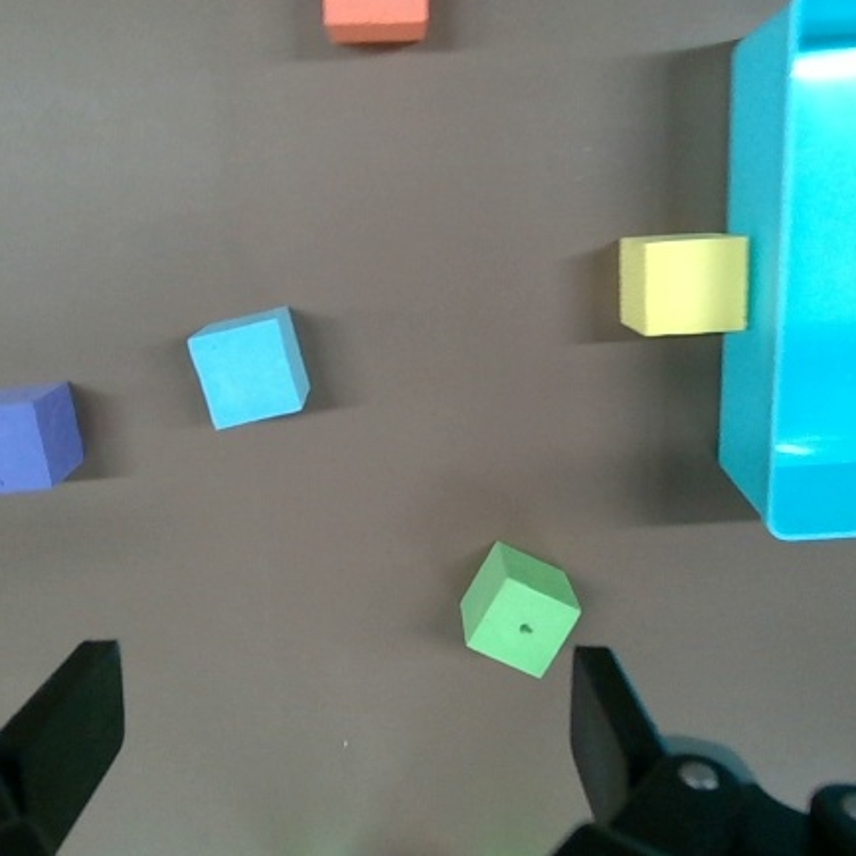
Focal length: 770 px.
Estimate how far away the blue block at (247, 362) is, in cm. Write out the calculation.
Real size ≈ 6.5 cm
Opposite edges: (237, 320), (261, 417)
Size in the image = √((261 − 237)² + (417 − 320)²) = 100 px
Depth = focal length × real size / size in the image = 770 × 6.5 / 100 = 50.0 cm
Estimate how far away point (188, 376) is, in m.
0.551
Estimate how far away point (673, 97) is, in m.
0.507
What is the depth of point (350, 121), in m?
0.511
